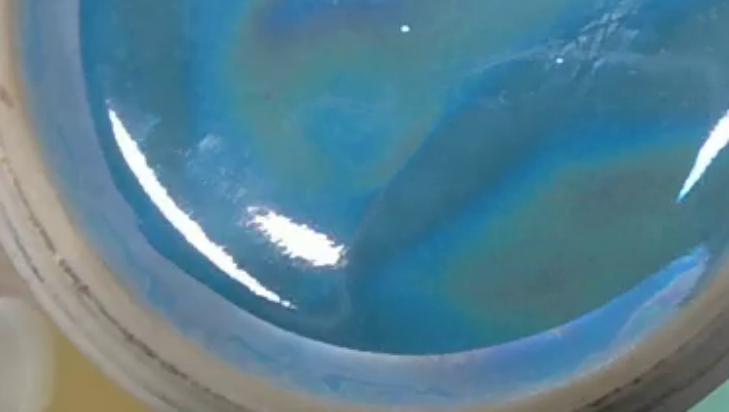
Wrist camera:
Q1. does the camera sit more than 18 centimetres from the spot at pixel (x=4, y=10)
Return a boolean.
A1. false

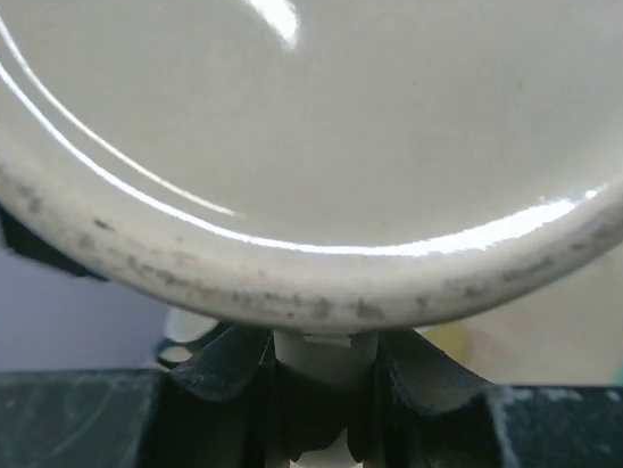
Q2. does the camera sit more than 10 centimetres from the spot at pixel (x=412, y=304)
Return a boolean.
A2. false

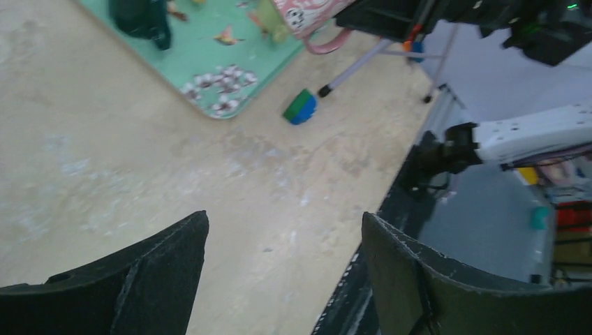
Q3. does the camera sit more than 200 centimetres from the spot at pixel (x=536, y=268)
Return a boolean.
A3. false

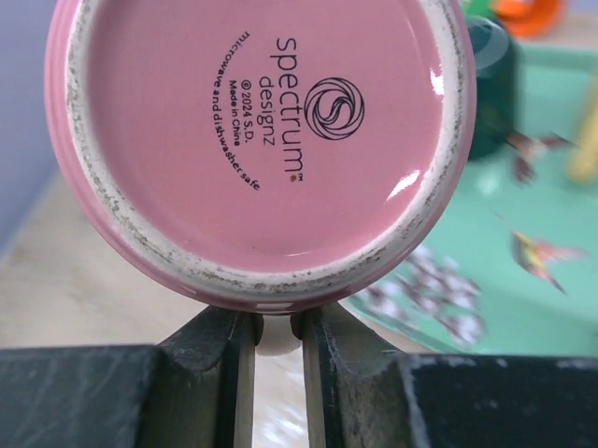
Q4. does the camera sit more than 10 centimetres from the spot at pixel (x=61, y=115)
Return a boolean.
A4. false

